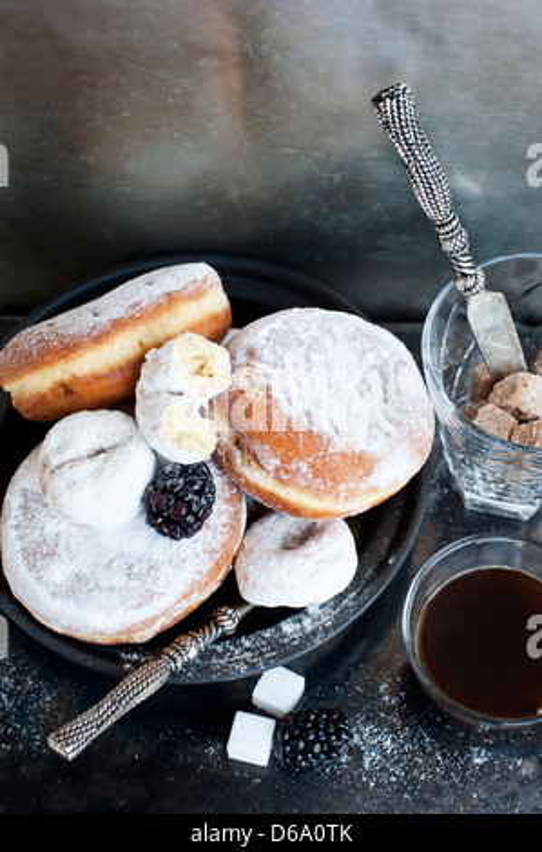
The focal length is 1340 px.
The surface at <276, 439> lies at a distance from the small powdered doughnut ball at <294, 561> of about 4.5 cm.
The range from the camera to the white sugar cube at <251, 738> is 50.5 cm.
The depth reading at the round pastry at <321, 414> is 48.7 cm.
